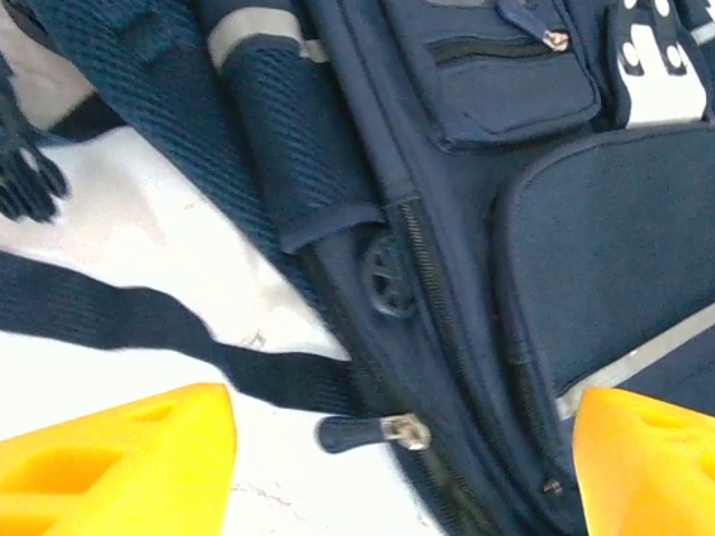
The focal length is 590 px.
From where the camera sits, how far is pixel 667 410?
0.08 m

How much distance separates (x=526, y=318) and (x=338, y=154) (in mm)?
95

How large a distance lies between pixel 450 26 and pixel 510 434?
6.62 inches

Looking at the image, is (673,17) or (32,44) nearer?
(32,44)

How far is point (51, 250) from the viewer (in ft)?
0.66

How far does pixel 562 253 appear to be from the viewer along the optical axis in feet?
0.80

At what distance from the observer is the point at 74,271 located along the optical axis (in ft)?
0.66

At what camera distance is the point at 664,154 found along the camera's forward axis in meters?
0.30

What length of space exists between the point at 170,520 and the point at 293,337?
0.17 metres

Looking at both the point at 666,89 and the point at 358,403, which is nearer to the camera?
the point at 358,403

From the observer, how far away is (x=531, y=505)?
0.23m

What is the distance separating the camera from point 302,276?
0.22 meters

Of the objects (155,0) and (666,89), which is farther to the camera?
(666,89)

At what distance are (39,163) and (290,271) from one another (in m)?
0.09

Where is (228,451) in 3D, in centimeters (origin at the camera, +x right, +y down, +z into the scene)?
(-2.0, 2.9, 9.7)

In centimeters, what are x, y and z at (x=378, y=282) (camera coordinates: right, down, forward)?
(0.8, 0.5, 21.4)

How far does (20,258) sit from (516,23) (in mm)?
228

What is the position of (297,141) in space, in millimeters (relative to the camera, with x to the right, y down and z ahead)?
(-20, -44, 202)

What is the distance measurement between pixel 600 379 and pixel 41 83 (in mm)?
240

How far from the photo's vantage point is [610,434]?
0.261 ft

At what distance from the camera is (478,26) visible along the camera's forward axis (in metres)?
0.25
